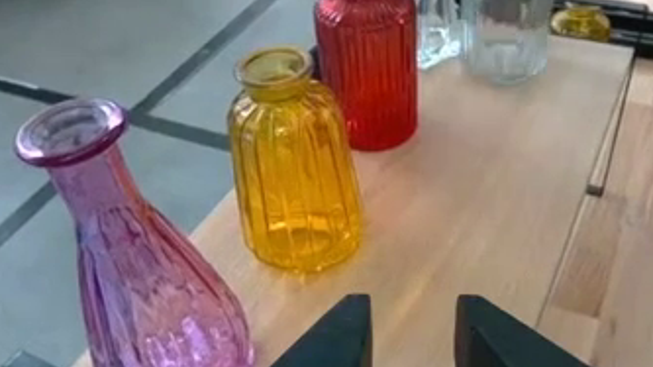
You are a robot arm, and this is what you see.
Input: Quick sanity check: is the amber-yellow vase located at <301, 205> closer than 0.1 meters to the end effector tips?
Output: no
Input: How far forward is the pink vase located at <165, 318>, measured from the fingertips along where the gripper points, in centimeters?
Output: 11.7 centimeters
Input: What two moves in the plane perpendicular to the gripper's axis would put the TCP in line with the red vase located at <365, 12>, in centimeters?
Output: 1.0 centimeters left / 4.0 centimeters up
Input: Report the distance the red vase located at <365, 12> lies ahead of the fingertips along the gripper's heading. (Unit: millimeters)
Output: 267 millimeters
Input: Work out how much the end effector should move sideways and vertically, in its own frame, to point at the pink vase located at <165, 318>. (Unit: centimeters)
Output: 8.6 centimeters left / 6.5 centimeters down
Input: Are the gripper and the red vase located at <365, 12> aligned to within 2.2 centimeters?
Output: no
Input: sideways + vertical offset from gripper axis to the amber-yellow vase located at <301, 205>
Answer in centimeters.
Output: 4.1 centimeters left / 4.6 centimeters down
